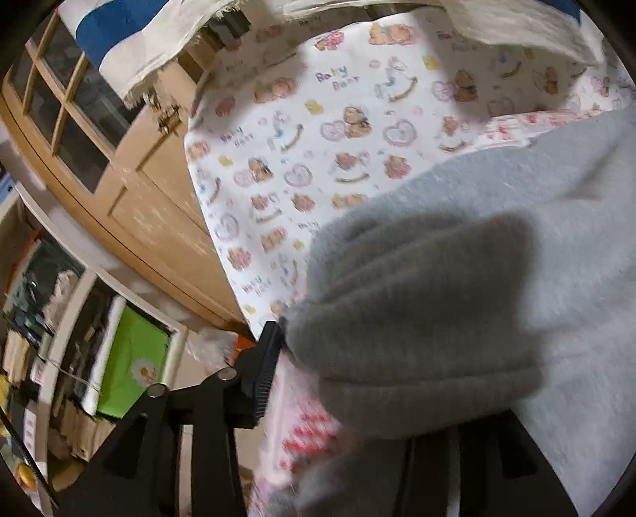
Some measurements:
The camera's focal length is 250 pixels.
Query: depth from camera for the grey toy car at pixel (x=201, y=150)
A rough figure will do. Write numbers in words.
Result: Not in this picture
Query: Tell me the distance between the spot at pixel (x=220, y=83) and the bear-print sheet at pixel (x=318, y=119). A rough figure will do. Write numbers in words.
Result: Fifteen centimetres
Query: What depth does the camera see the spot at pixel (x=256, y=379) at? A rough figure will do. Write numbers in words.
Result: Eight centimetres
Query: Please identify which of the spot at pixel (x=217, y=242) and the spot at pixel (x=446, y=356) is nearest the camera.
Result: The spot at pixel (x=446, y=356)
